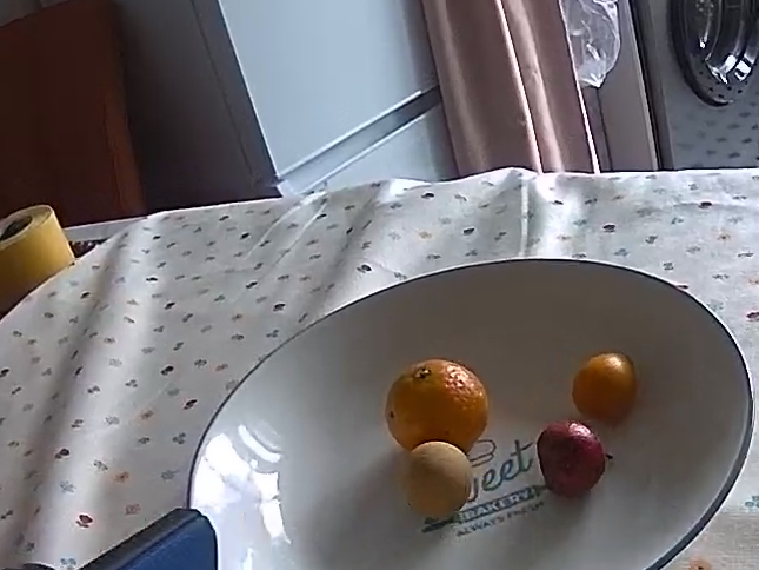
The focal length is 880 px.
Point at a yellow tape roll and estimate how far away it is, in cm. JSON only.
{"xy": [21, 250], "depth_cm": 58.4}
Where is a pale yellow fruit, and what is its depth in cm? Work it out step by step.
Location: (439, 477)
Edges: (437, 441), (437, 522)
Apparent size = 522 - 441 = 81 px
Real size ≈ 3.1 cm
Depth = focal length * real size / apparent size = 880 * 3.1 / 81 = 33.7 cm
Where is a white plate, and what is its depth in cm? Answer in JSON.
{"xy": [299, 556], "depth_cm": 30.8}
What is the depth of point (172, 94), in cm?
115.5
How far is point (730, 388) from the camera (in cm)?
29.9
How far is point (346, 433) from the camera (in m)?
0.365
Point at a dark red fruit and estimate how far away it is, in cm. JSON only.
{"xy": [570, 457], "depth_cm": 31.0}
